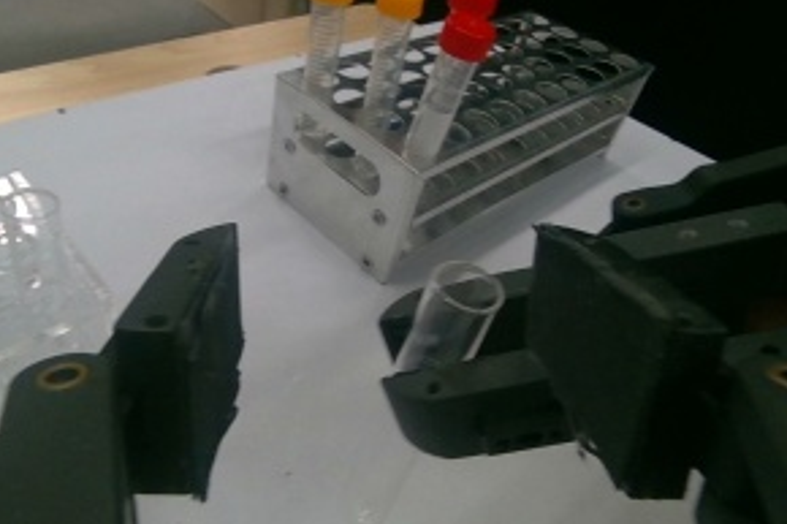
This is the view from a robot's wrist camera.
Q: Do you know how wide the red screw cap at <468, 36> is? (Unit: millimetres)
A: 20
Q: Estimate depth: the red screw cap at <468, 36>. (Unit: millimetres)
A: 229
